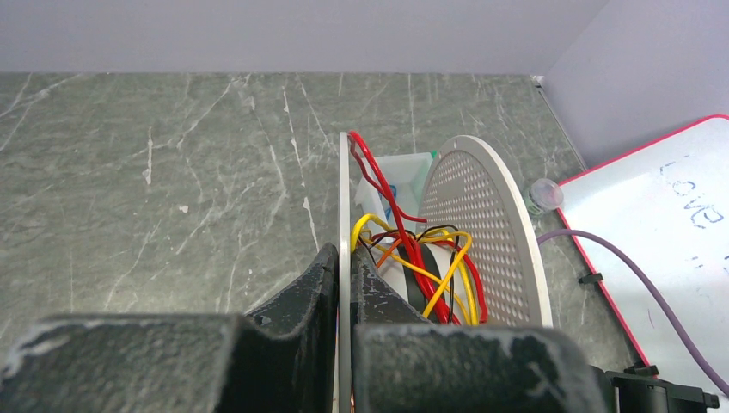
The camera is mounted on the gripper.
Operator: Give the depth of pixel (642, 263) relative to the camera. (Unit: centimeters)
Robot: 60.8 centimeters.
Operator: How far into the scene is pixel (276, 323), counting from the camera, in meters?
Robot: 0.076 meters.
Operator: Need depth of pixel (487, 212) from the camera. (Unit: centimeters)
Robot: 15.7 centimeters.
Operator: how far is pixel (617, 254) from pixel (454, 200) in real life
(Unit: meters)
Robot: 0.582 meters.
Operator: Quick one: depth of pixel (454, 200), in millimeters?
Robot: 196 millimeters.
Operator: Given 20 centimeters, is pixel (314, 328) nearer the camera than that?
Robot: Yes.
